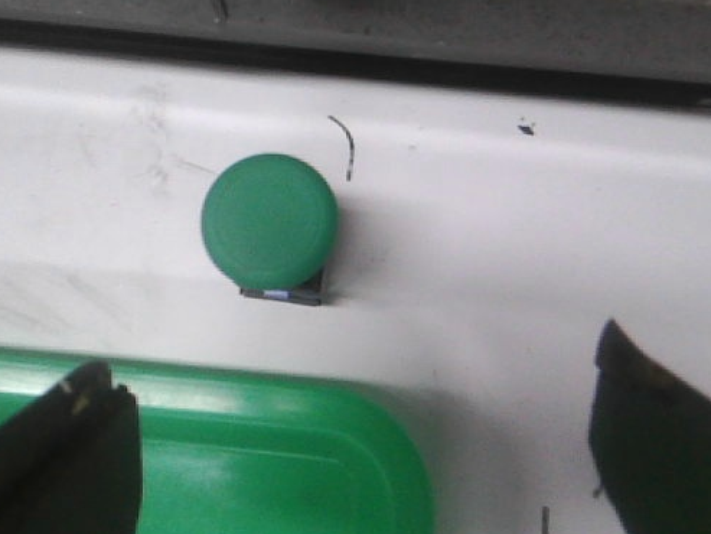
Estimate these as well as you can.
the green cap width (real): 1.5 inches
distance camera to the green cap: 7.7 inches
